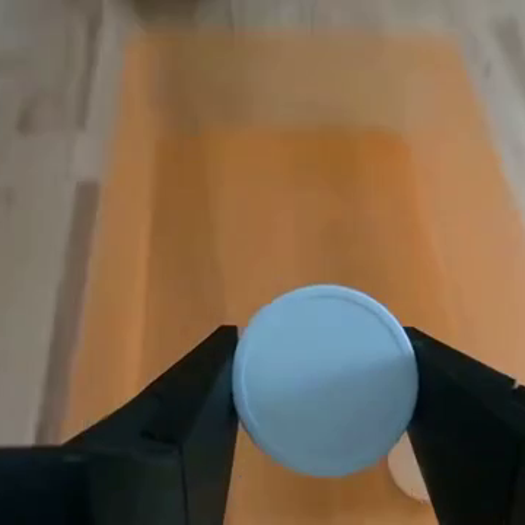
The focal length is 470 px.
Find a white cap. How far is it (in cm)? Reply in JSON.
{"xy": [324, 363], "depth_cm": 8.9}
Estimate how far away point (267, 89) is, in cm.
28.6
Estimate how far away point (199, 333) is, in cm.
24.3
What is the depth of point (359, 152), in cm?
31.1
